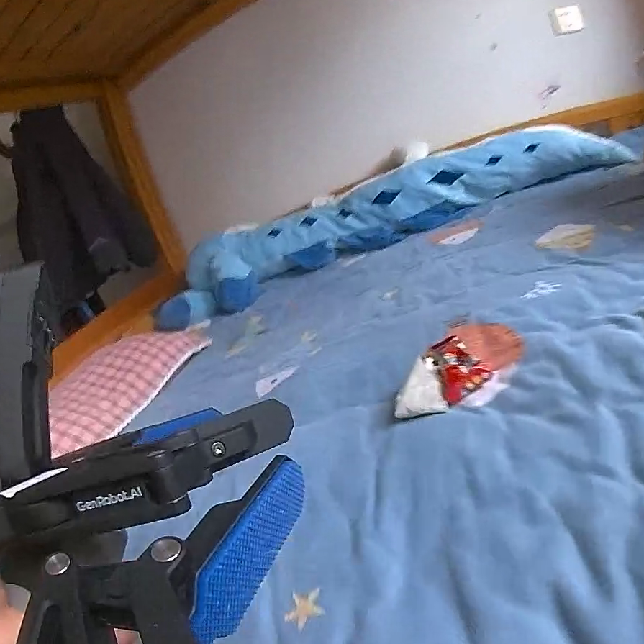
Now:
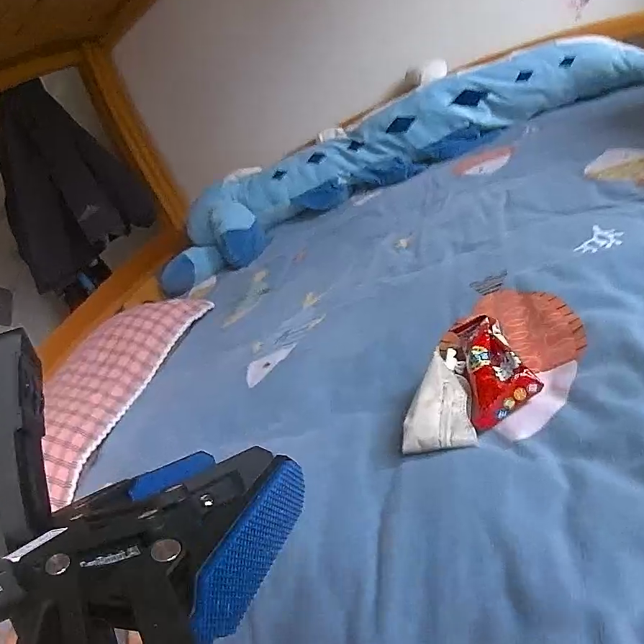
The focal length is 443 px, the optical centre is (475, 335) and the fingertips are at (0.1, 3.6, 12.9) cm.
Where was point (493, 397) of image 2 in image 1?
[458, 382]
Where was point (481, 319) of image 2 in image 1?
[451, 338]
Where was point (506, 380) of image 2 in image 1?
[467, 371]
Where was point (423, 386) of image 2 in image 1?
[410, 376]
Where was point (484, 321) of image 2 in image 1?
[454, 339]
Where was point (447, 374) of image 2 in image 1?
[427, 371]
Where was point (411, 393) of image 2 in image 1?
[400, 384]
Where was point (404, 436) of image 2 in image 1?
[396, 407]
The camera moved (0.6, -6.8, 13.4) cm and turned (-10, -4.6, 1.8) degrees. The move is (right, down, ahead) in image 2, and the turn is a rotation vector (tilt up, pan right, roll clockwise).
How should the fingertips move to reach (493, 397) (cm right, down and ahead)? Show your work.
In image 1: (458, 382)
Lens distortion: small
With the camera's turn undone = (458, 382) rotated by (10, 4.6, -1.8) degrees = (494, 304)
Parallax in y = 304 − 397 = -93 px
Pixels from centre = 304 − 335 = -31 px
Depth = (focal length × move down − pixels from centre × move ahead) ÷ parallax = (443 × (-6.8) − (-31) × 13.4) ÷ (-93) = (-3012.4 − (-415.4)) ÷ (-93) = -2597 ÷ (-93) = 27.9 cm
Right of the camera = (x − centre x) × depth ÷ focal length = (493 − 475) × 27.9 ÷ 443 = 1.1 cm
Down from the camera = (y − centre y) × depth ÷ focal length = (397 − 335) × 27.9 ÷ 443 = 3.9 cm
Offset = (right, down, depth) − fingertips = (1.1, 3.9, 27.9) − (0.1, 3.6, 12.9) = (1.0, 0.3, 15.0) cm
Would the fingertips close on that exact spot? no
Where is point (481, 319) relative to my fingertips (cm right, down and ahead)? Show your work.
In image 1: (451, 338)
Lens distortion: small
With the camera's turn undone = (451, 338) rotated by (10, 4.6, -1.8) degrees = (485, 260)
Parallax in y = 260 − 319 = -59 px
Pixels from centre = 260 − 335 = -75 px
Depth = (focal length × move down − pixels from centre × move ahead) ÷ parallax = (443 × (-6.8) − (-75) × 13.4) ÷ (-59) = (-3012.4 − (-1005)) ÷ (-59) = -2007.4 ÷ (-59) = 34.0 cm
Right of the camera = (x − centre x) × depth ÷ focal length = (481 − 475) × 34.0 ÷ 443 = 0.5 cm
Down from the camera = (y − centre y) × depth ÷ focal length = (319 − 335) × 34.0 ÷ 443 = -1.2 cm
Offset = (right, down, depth) − fingertips = (0.5, -1.2, 34.0) − (0.1, 3.6, 12.9) = (0.4, -4.8, 21.1) cm
Would the fingertips close on that exact spot? no
